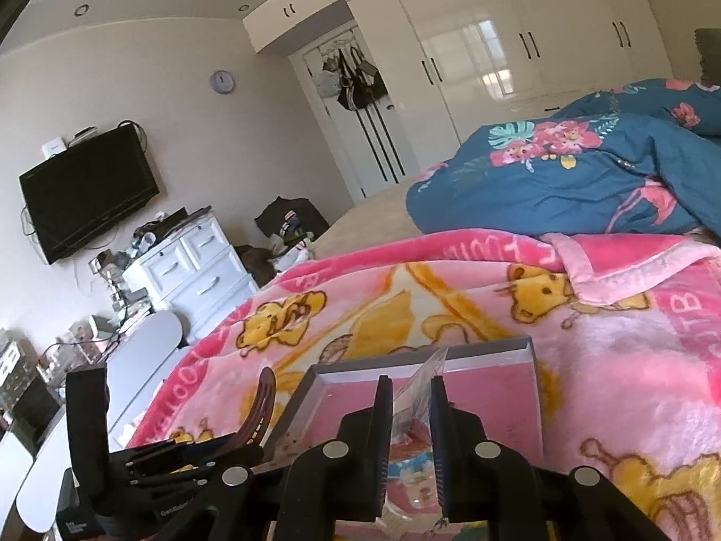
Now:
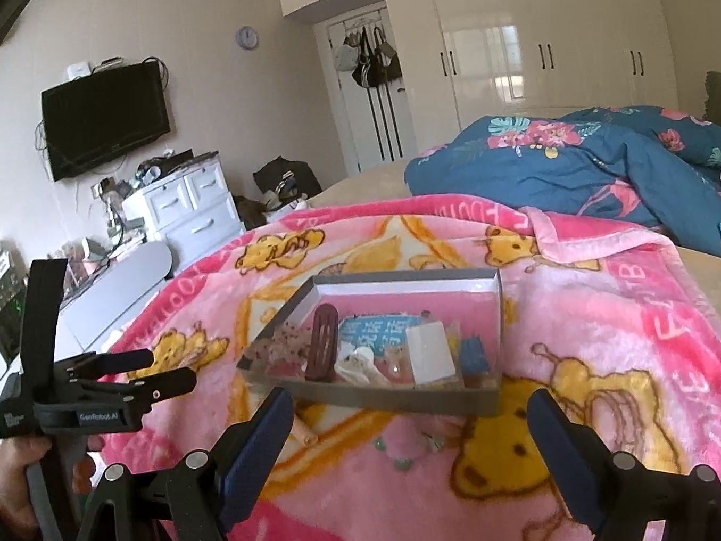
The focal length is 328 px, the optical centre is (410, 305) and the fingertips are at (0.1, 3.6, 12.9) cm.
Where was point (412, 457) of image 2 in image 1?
out of view
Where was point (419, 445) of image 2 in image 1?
out of view
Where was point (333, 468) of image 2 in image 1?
out of view
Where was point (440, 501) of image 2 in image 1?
out of view
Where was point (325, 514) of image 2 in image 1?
out of view
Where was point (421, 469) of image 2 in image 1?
out of view
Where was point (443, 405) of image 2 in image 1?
out of view
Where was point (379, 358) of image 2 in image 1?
[397, 480]
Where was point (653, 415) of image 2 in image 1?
out of view
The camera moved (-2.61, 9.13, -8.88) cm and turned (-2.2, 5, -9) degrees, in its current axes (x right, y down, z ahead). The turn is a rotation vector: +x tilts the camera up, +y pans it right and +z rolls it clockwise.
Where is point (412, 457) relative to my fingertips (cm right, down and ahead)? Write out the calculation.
Match in image 1: out of view, so can't triangulate
Depth ≈ 26.5 cm
Right of the camera ≈ 0.2 cm
Down from the camera ≈ 13.3 cm
Offset = (right, down, depth) − fingertips = (0.2, 13.3, 26.5) − (0.1, 3.6, 12.9) = (0.1, 9.7, 13.6) cm
Between the fingers? no
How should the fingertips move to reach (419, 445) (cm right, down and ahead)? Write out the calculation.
Match in image 1: out of view, so can't triangulate
Depth ≈ 27.3 cm
Right of the camera ≈ 0.8 cm
Down from the camera ≈ 12.5 cm
Offset = (right, down, depth) − fingertips = (0.8, 12.5, 27.3) − (0.1, 3.6, 12.9) = (0.7, 8.9, 14.4) cm
Between the fingers? no
